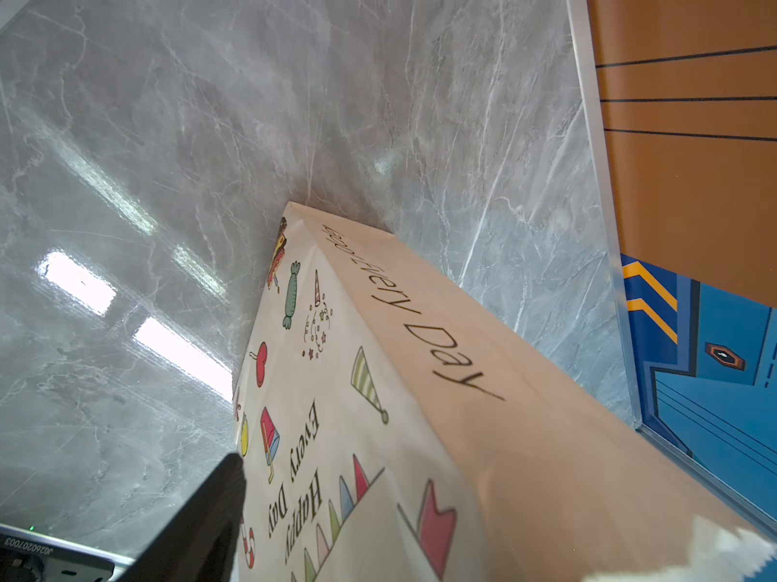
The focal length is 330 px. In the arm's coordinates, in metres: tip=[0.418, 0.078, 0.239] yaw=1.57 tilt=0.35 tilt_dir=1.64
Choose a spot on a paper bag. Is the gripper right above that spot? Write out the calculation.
Paper bag: pixel (435, 459)
Spot straight below the gripper: (256, 236)
Gap right in the image ≈ 0.019 m
Gap up in the image ≈ 0.013 m (measured parallel to the ground, though from here the point appears below the landing spot)
Image right, in the arm's axes = (cos(yaw), sin(yaw)) = (cos(1.57), sin(1.57)) = (0.001, 1.000)
Image up, in the arm's axes = (-sin(yaw), cos(yaw)) = (-1.000, 0.001)
Move = gap right · image right + gap up · image up = 0.019 · (0.001, 1.000) + 0.013 · (-1.000, 0.001) = (-0.013, 0.019) m
Target = tip + move = (0.418, 0.078) + (-0.013, 0.019) = (0.405, 0.097) m
Length of the move = √((-0.013)² + 0.019²) = 0.023 m
Lined up (within 0.02 m)? 0.023 ≥ 0.02, so no
